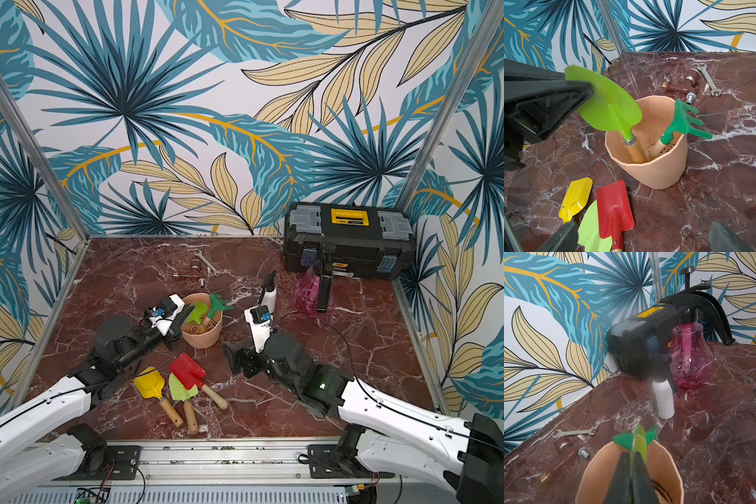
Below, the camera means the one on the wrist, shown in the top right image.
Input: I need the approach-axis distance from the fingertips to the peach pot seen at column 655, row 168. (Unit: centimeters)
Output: The forward distance from the fingertips along the gripper's axis to the peach pot seen at column 655, row 168 is 12.9 cm.
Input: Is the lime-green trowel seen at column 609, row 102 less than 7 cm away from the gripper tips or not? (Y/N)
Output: N.
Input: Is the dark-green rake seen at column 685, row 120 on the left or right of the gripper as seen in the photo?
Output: The side of the gripper that the dark-green rake seen at column 685, row 120 is on is the right.
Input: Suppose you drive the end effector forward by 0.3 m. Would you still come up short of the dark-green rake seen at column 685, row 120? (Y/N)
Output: N.
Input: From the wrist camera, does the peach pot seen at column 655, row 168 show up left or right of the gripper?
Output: Relative to the gripper, the peach pot seen at column 655, row 168 is on the right.
